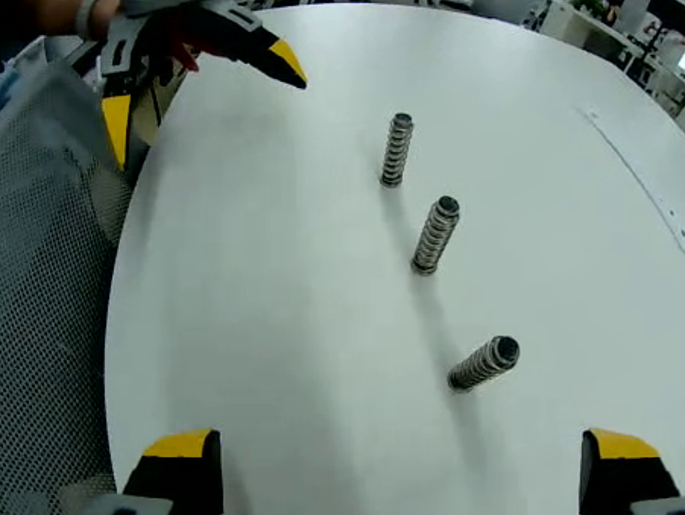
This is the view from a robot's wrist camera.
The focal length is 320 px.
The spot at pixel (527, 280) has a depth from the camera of 19.7 centimetres.
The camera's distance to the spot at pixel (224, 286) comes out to 19.5 centimetres.
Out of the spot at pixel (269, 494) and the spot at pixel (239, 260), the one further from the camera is the spot at pixel (239, 260).
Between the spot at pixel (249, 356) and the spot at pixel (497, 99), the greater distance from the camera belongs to the spot at pixel (497, 99).
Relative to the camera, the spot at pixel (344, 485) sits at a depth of 13.3 centimetres.
